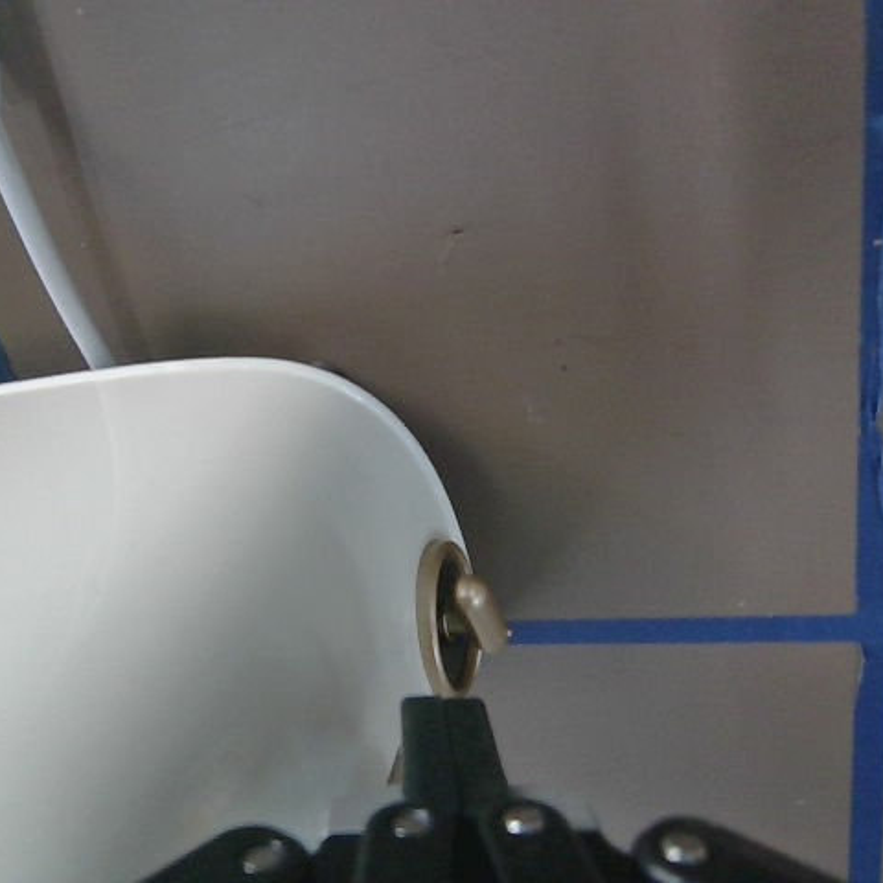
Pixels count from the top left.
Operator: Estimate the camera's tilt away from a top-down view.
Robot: 35 degrees
